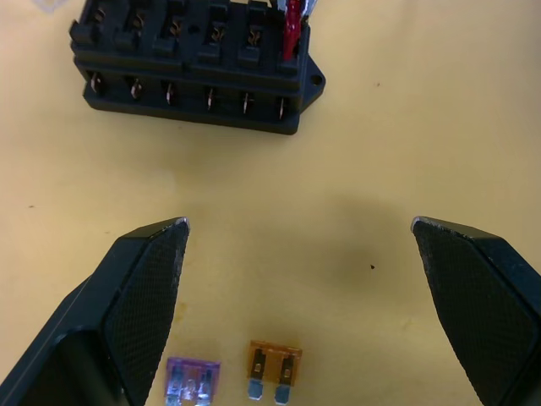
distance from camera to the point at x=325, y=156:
0.130 metres
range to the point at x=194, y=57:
0.112 metres
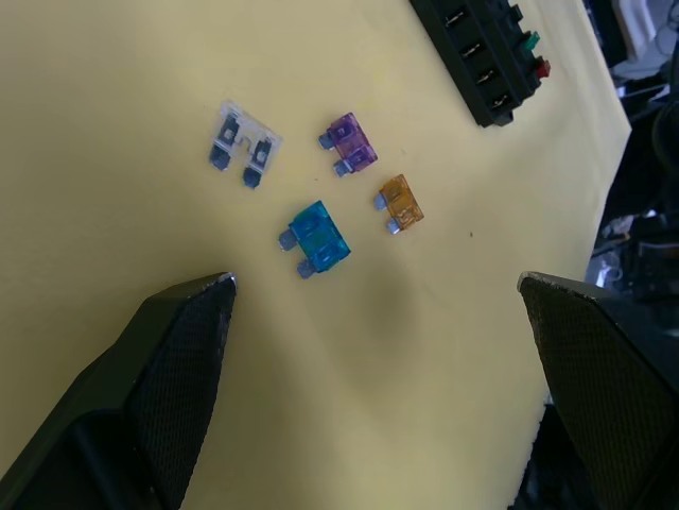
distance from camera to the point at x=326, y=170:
0.129 metres
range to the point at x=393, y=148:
0.158 metres
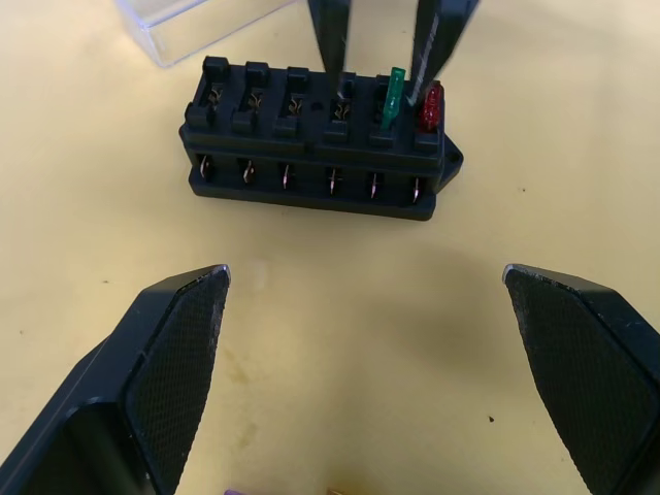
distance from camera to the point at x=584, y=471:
0.072 metres
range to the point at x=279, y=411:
0.120 metres
